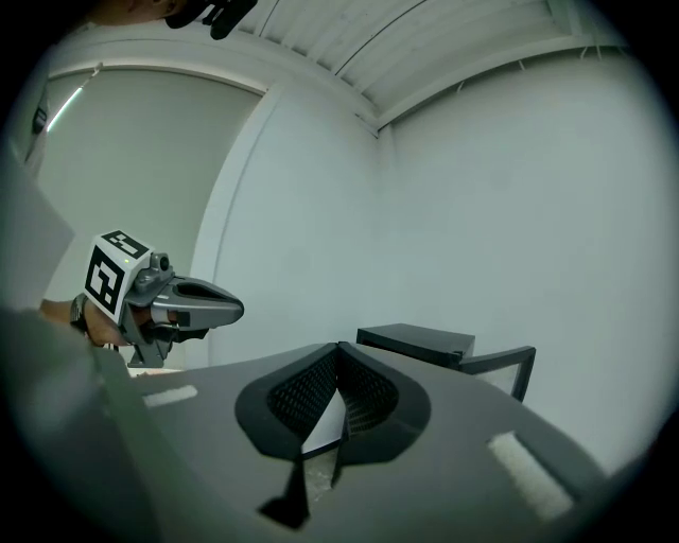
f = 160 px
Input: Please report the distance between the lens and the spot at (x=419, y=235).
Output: Approx. 87.5 centimeters.
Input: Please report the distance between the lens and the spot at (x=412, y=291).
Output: Approx. 85.6 centimeters.
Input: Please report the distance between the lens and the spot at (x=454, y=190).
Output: Approx. 73.6 centimeters.
